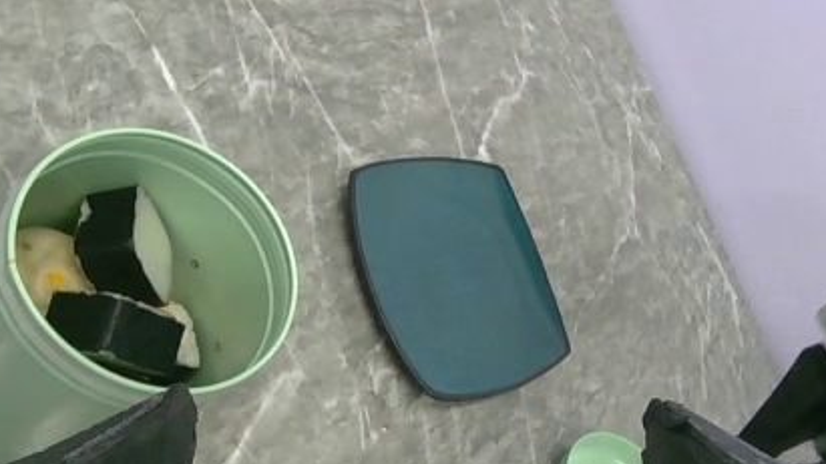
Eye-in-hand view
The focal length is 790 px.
To reach the mint-green pot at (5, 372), the hand has to go left.
Measured from the fingertips, the dark teal plate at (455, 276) is 45 centimeters away.
In the pointing direction, the distance still to close between the jaws and the mint-green pot is 8 centimeters.
